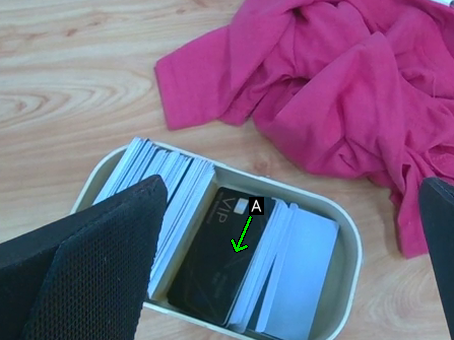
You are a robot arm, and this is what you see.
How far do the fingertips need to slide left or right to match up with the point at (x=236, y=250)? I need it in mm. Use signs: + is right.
-39

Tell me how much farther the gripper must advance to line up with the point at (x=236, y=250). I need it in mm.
43

